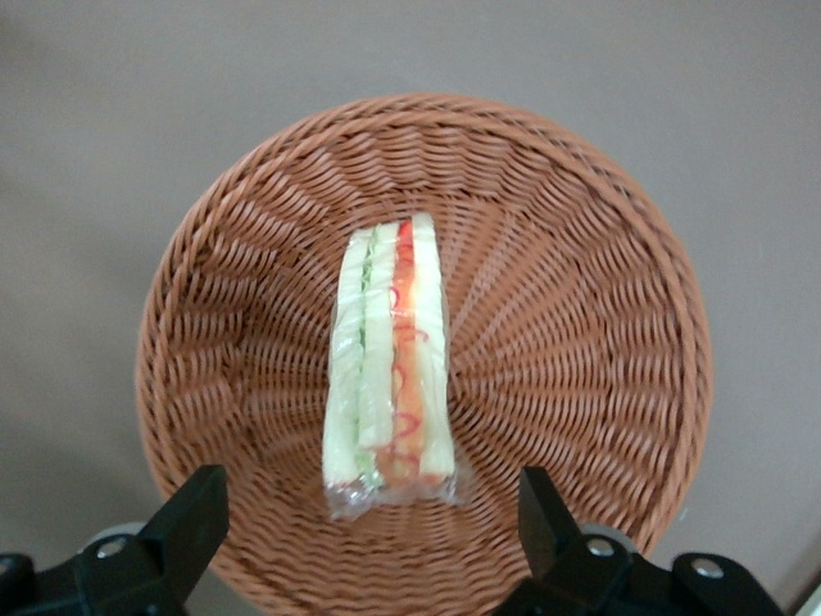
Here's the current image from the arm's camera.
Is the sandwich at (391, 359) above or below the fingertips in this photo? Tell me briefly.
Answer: The sandwich at (391, 359) appears above the fingertips in the photo.
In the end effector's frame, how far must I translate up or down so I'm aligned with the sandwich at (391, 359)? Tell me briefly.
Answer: Move the gripper 0.026m up.
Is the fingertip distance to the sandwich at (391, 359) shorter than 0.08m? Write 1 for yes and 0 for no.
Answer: 1
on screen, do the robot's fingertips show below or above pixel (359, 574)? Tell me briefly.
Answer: The robot's fingertips appear above pixel (359, 574) in the picture.
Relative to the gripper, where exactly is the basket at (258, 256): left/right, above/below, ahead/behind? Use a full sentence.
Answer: Seen from the gripper's frame, the fingertips reach the basket at (258, 256) by moving 0.074m left, 0.065m up and 0.126m forward.
